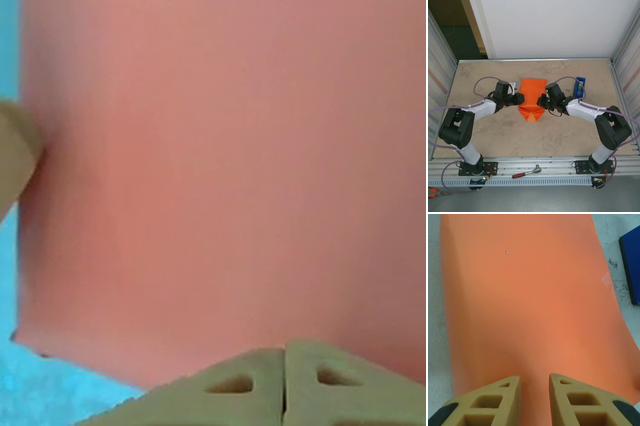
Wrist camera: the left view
[INFO] 3D dist the surface at 419,396 to the paper seen at 290,18 (cm): 6.6
[INFO] the surface at 109,24 to the surface at 178,285 dist (cm): 5.8
[INFO] the surface at 283,144 camera distance (cm): 12.0
[INFO] the paper seen at 290,18 depth from viewpoint (cm): 11.7
[INFO] relative depth the surface at 224,0 wrt the surface at 419,396 (cm): 5.0
[INFO] the surface at 192,236 distance to camera (cm): 13.7
